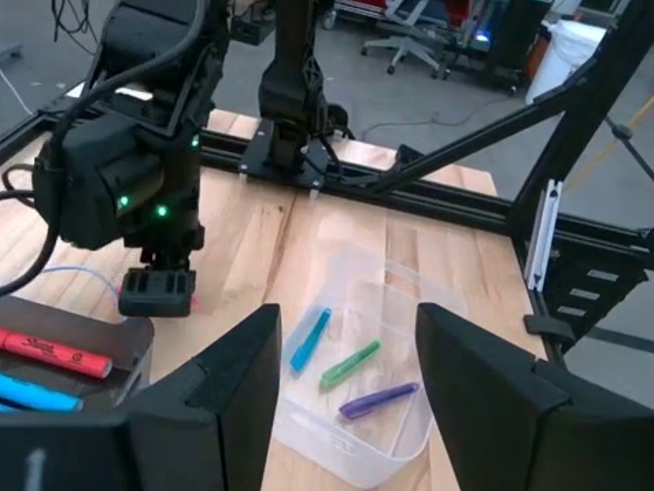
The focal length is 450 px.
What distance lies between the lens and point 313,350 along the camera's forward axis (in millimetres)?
455

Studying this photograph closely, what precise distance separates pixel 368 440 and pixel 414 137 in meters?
2.662

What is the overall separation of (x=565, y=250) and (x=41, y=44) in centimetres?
334.2

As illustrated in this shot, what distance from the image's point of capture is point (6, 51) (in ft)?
8.450

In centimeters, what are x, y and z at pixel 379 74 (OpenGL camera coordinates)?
(41.5, 136.7, -357.2)

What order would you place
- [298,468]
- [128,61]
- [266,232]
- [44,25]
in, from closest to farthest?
[128,61], [298,468], [266,232], [44,25]

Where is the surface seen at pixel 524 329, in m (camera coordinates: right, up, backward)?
(0.244, -0.105, -0.555)

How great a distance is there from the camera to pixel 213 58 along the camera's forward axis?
0.306 m

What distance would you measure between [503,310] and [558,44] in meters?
3.478

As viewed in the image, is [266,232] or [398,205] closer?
[266,232]

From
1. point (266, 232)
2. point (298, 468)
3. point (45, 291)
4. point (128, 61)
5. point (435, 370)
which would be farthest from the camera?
point (266, 232)

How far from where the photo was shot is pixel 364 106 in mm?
3047

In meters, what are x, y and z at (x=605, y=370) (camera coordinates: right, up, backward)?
(1.040, -0.470, -1.676)

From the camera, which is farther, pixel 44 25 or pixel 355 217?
pixel 44 25

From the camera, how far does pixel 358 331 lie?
1.611ft

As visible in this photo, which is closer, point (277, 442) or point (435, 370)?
point (435, 370)

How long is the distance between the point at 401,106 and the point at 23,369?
10.203 feet

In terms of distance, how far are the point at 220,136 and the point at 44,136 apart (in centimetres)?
25.9

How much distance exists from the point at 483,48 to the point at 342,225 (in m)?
3.921

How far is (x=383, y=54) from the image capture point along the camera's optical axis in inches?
156.55

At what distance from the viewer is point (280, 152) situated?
0.643m

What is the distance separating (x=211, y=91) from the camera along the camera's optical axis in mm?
312

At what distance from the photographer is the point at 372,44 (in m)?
3.817
